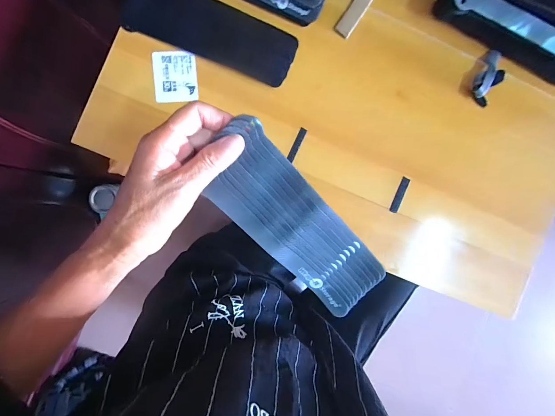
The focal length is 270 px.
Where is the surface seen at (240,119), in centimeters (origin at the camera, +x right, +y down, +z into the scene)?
(-2.8, -6.7, 20.8)

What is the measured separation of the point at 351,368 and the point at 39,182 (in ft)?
2.172

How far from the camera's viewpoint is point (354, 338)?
41.8cm

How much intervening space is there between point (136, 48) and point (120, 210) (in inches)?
9.50

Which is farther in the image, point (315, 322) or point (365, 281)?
point (315, 322)

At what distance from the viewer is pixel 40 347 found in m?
0.206

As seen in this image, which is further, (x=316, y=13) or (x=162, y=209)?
(x=316, y=13)

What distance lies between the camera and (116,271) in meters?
0.199

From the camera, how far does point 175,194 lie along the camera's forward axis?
187mm

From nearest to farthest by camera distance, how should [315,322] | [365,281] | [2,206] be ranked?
[365,281] → [315,322] → [2,206]

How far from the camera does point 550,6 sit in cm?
32.3

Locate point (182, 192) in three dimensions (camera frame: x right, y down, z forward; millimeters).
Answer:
(-66, -11, 191)

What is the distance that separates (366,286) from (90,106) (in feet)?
1.196

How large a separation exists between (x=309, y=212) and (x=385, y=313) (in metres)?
0.284

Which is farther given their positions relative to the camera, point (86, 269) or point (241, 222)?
point (241, 222)

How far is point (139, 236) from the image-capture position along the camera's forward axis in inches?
7.38

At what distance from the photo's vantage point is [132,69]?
322mm

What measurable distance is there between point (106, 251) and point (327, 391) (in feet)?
0.809

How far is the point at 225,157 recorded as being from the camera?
20.8 centimetres

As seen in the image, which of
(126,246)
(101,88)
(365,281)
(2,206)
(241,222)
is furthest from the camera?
(2,206)

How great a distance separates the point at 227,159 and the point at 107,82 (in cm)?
22.2

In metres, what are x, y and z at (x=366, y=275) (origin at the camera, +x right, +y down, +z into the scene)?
(0.086, 0.066, 0.266)

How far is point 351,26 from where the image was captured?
33.7 centimetres
